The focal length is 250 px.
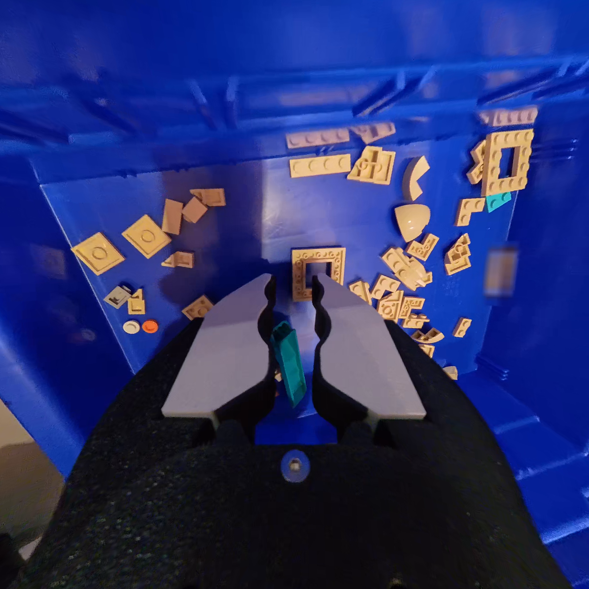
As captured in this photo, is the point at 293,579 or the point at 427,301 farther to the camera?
the point at 427,301

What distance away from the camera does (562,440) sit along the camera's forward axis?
0.165 metres

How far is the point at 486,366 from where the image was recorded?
20.7cm

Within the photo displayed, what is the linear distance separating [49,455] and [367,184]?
199 mm

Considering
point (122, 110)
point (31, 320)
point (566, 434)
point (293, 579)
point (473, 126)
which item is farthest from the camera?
point (566, 434)

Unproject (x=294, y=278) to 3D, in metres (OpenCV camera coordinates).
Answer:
(0.000, -0.010, 0.149)

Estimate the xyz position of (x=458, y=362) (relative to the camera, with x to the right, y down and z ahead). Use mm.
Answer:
(140, 58, 212)

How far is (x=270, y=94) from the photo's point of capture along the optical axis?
0.060 meters

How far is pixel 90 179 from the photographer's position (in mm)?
112

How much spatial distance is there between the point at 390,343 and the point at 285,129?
81mm

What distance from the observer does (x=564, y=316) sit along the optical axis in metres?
0.151

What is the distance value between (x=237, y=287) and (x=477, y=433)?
4.82 inches

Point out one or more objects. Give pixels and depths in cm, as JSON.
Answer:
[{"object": "loose tan plates", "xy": [398, 277], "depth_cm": 16.3}, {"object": "blue bin", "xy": [190, 95], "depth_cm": 5.5}]

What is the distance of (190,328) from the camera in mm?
89

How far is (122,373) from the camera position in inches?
5.66

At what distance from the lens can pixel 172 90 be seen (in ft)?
0.170

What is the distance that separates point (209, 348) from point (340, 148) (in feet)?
0.374

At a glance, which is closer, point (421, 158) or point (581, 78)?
point (581, 78)
